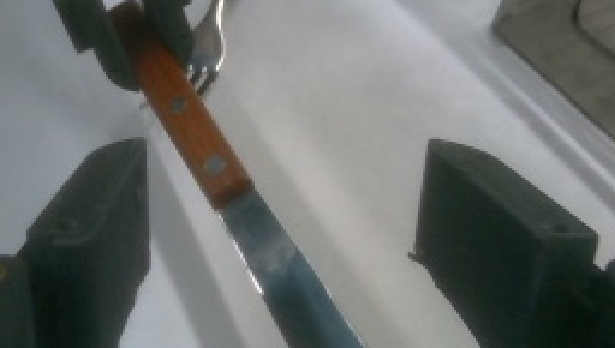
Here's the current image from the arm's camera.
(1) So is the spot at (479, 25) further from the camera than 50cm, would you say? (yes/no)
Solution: no
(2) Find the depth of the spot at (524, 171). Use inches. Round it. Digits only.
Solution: 9
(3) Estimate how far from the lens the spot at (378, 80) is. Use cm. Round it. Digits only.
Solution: 24
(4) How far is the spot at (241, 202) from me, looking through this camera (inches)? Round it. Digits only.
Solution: 6
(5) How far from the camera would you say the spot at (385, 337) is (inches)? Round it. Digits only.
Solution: 7
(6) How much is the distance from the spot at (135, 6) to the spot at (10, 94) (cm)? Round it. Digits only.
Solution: 8
